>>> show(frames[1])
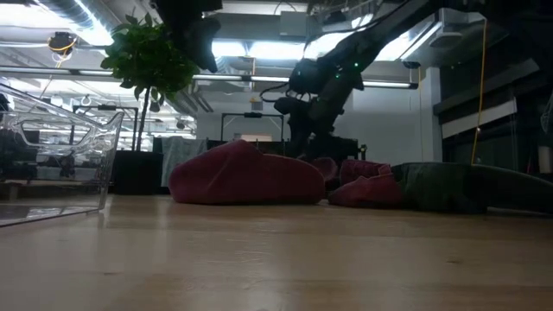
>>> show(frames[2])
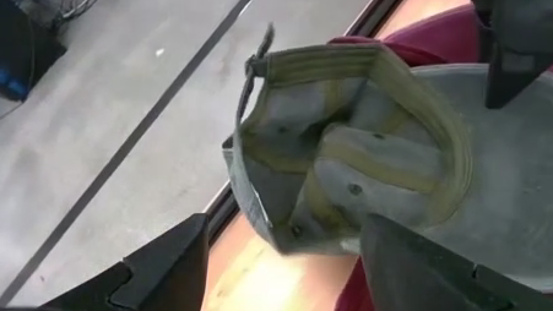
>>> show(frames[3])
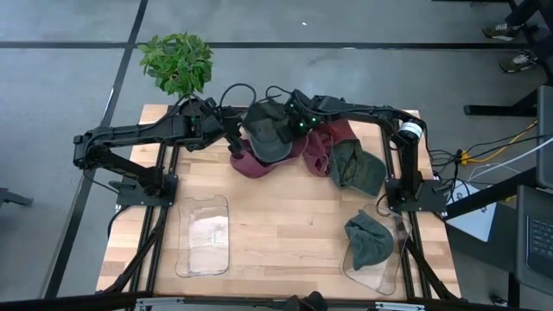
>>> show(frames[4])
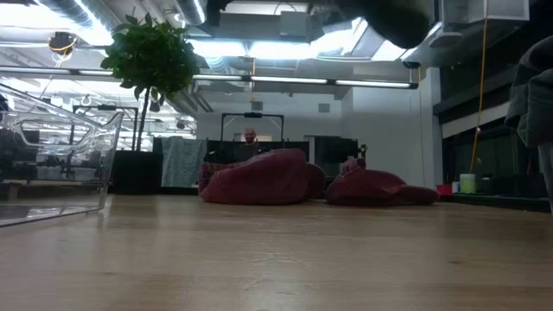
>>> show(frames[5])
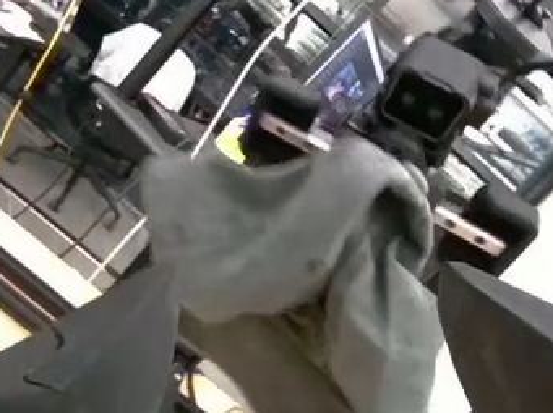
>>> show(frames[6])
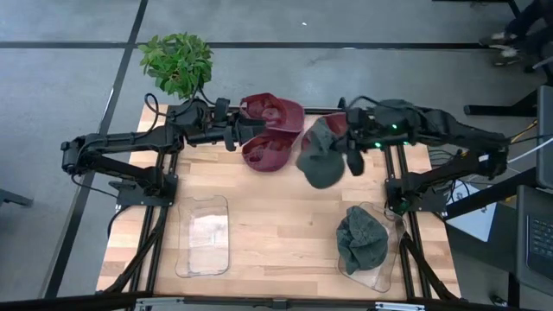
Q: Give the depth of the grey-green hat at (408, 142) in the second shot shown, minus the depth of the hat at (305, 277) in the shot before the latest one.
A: 3.2 inches.
